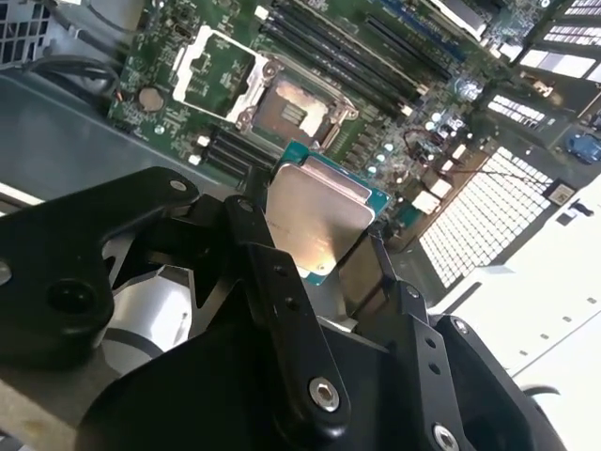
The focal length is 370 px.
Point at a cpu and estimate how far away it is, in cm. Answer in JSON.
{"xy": [315, 219], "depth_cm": 14.3}
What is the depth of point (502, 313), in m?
0.510
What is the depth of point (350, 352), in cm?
8.3
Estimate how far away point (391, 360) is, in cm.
8.7
